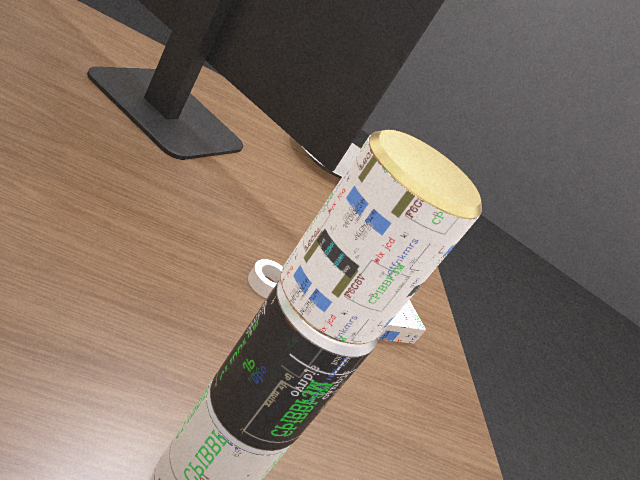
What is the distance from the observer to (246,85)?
2.769 feet

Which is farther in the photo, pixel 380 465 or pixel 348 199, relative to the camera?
pixel 380 465

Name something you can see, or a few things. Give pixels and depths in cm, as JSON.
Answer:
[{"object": "monitor", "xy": [274, 65], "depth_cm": 81.4}, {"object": "can", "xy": [378, 237], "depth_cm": 31.0}]

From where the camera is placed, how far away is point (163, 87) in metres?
0.890

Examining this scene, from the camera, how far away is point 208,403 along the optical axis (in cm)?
41.6

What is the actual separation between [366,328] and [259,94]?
0.565 meters

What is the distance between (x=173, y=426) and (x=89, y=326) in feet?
0.404

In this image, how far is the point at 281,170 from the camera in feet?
3.257

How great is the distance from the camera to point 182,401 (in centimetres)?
54.0

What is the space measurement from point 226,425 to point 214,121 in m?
0.673

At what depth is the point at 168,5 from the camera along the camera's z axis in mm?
886

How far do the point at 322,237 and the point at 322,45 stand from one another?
505 mm

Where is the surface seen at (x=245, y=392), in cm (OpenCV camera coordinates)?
(-4.8, 9.7, 38.1)

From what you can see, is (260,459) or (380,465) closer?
(260,459)

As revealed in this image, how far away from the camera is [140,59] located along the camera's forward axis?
3.395 feet

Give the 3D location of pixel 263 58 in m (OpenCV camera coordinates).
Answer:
(-0.078, -0.250, 0.820)

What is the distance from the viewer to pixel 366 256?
31.6 centimetres

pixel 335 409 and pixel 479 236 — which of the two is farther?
pixel 479 236
